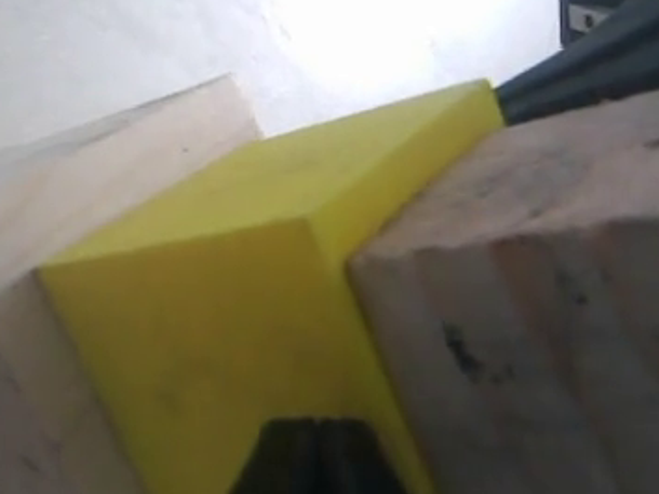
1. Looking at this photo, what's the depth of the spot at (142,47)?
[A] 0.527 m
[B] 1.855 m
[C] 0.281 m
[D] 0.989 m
C
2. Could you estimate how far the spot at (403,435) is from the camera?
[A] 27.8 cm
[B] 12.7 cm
B
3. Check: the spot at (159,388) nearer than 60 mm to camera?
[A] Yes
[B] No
B
